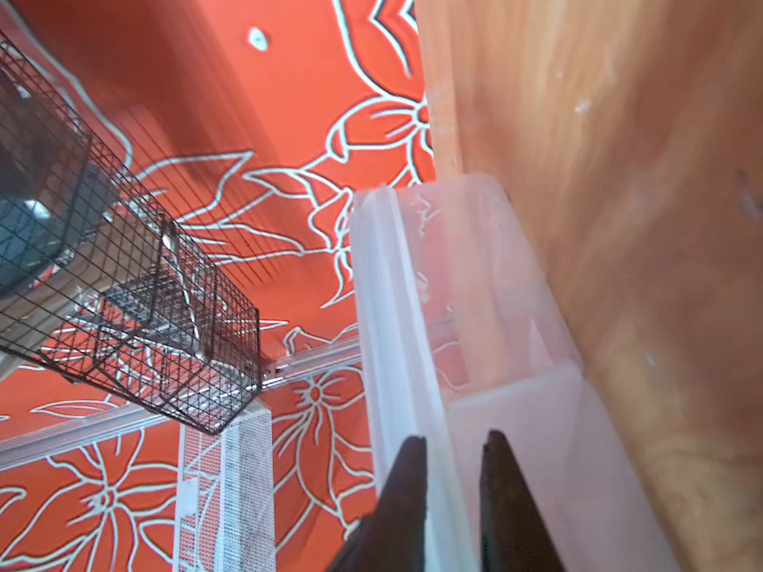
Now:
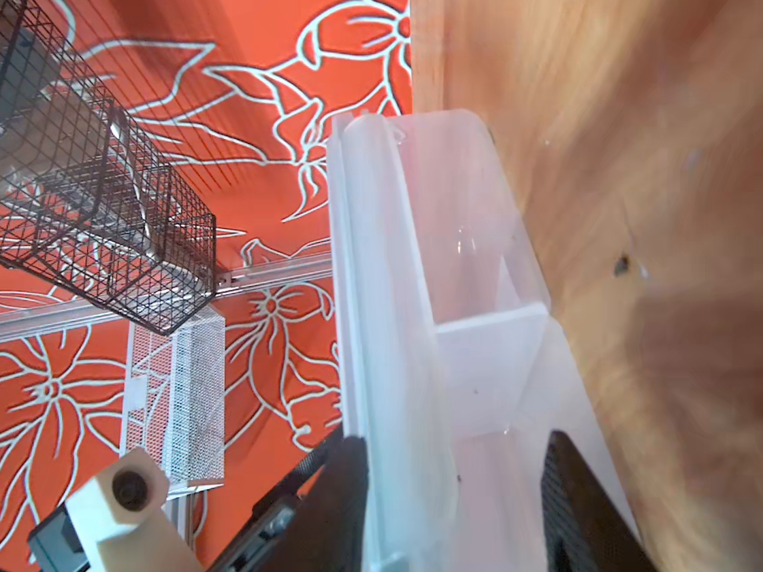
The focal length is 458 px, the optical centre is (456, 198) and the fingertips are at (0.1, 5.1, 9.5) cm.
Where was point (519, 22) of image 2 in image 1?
[518, 122]
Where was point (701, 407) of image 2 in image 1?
[720, 492]
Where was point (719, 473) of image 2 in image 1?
[745, 558]
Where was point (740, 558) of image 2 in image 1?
out of view
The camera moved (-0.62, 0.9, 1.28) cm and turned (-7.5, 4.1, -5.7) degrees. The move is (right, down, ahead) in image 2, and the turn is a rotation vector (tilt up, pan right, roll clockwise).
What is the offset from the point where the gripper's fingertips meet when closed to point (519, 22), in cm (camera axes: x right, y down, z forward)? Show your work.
Same point in image 1: (518, 122)
Lens distortion: small, but non-square pixels can throw off triangulation
Depth ≈ 14.3 cm
Right of the camera ≈ 2.0 cm
Down from the camera ≈ -5.1 cm
Offset = (right, down, depth) - fingertips = (2.0, -5.1, 14.3) - (0.1, 5.1, 9.5) = (1.9, -10.2, 4.8) cm
Between the fingers? no
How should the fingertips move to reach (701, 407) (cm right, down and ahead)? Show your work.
Same point in image 1: (720, 492)
Lens distortion: small
Without the rotation = (720, 492) rotated by (7.5, -4.1, 5.7) degrees = (637, 426)
Disparity in x = 637 - 701 = -64 px
Pixels from centre = 637 - 456 = 181 px
Depth = (focal length * move right - pixels from centre * move ahead) / disparity = (458 * (-0.62) - 181 * 1.28) / (-64) = (-283.96 - 231.68) / (-64) = -515.64 / (-64) = 8.1 cm
Right of the camera ≈ 4.3 cm
Down from the camera ≈ 3.4 cm
Offset = (right, down, depth) - fingertips = (4.3, 3.4, 8.1) - (0.1, 5.1, 9.5) = (4.2, -1.7, -1.4) cm
Between the fingers? no
